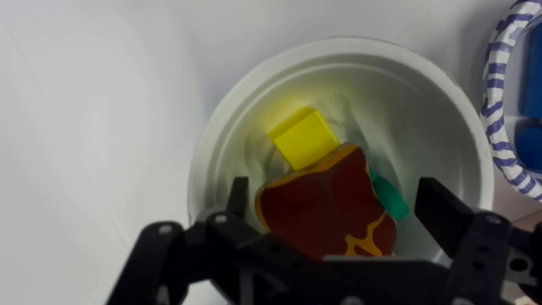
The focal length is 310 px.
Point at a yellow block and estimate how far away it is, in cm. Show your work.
Pixel: (304, 137)
Edges: (281, 153), (326, 123)
Apparent size = sqrt((326 - 281)^2 + (153 - 123)^2) = 54 px
Physical size: about 3.2 cm
Distance = focal length * physical size / apparent size = 310 * 3.2 / 54 = 18.4 cm
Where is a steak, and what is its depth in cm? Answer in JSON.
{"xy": [326, 208], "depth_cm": 16.9}
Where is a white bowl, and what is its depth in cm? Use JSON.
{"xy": [343, 46], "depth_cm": 13.8}
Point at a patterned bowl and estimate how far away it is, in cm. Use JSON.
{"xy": [496, 92], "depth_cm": 18.0}
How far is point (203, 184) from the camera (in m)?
0.148
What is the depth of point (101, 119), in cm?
19.8
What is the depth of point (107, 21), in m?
0.191
